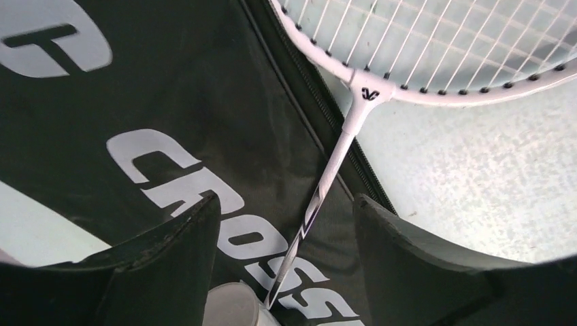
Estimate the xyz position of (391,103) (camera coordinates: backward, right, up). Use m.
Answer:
(-0.153, 0.053, 0.032)

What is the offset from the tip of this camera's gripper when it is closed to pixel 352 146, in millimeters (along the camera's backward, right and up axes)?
(-15, 36, 28)

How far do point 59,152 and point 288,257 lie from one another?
6.62 inches

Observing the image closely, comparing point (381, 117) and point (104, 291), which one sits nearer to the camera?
point (104, 291)

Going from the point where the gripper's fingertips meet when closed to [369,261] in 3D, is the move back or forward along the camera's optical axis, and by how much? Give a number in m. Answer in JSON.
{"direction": "back", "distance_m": 0.033}

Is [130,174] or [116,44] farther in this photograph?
[130,174]

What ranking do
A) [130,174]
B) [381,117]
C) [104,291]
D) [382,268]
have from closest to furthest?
1. [104,291]
2. [382,268]
3. [381,117]
4. [130,174]

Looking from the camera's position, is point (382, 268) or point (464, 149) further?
point (464, 149)

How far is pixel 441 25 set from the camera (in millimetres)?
132

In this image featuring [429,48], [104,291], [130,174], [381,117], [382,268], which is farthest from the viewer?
[130,174]

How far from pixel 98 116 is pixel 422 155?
0.190 meters

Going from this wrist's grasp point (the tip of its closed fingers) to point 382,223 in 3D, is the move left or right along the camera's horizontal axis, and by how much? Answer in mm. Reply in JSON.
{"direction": "right", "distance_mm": 34}

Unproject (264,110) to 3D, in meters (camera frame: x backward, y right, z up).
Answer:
(-0.158, -0.014, 0.029)

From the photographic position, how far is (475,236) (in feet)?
0.618

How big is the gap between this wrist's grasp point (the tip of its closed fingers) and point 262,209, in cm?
5.1

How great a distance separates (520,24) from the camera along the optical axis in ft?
0.419

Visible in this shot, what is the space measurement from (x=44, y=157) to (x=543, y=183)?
1.018 feet

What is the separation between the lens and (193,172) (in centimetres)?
18.1

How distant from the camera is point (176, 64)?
151mm

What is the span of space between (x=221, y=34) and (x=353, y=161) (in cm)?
9.7

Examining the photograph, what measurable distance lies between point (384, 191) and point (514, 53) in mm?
94

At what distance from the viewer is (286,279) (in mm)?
232

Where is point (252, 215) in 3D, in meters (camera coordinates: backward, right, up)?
(-0.199, -0.026, -0.035)

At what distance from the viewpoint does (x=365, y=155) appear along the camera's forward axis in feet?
0.557

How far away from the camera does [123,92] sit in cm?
16.2

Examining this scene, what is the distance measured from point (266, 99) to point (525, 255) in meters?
0.196

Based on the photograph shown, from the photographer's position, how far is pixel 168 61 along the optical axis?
15.0 centimetres
